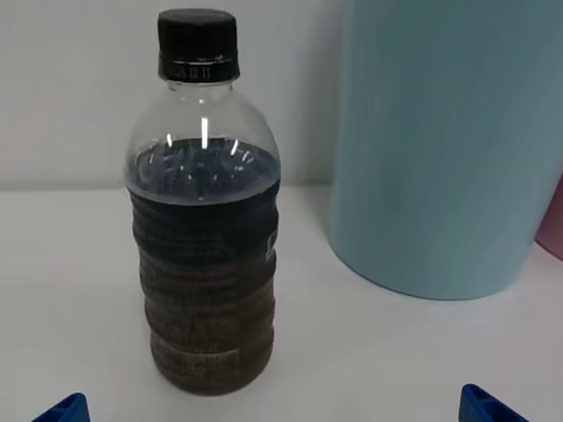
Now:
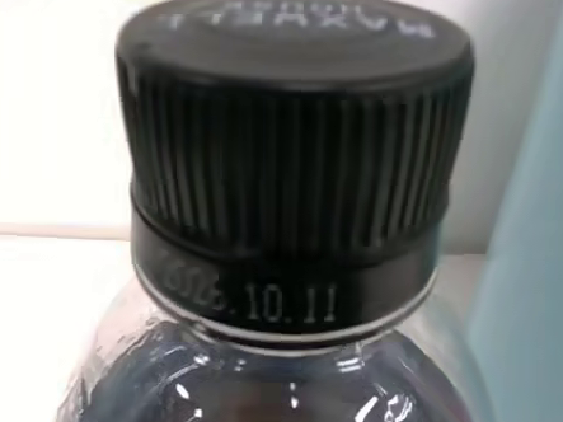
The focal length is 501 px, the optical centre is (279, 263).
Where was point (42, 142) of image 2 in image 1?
[36, 115]
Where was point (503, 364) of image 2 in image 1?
[345, 219]
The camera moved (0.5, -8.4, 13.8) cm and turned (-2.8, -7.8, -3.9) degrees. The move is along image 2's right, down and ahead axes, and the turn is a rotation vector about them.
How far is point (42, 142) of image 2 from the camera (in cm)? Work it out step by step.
Same point in image 1: (36, 115)
Lens distortion: small
Corrected for the turn = (36, 115) rotated by (2.8, 7.8, 3.9) degrees = (123, 83)
Parallax in x = 123 − 42 = 81 px
Pixels from centre = 123 − 279 = -156 px
Depth = (focal length × move right − pixels from centre × move ahead) ÷ parallax = (501 × 0.5 − (-156) × 13.8) ÷ 81 = (250.5 − (-2152.8)) ÷ 81 = 2403.3 ÷ 81 = 29.7 cm
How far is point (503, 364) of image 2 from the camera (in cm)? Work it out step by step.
Same point in image 1: (345, 219)
Lens distortion: small
Corrected for the turn = (345, 219) rotated by (2.8, 7.8, 3.9) degrees = (420, 200)
Parallax in y = 200 − 364 = -164 px
Pixels from centre = 200 − 263 = -63 px
Depth = (focal length × move down − pixels from centre × move ahead) ÷ parallax = (501 × (-8.4) − (-63) × 13.8) ÷ (-164) = (-4208.4 − (-869.4)) ÷ (-164) = -3339 ÷ (-164) = 20.4 cm
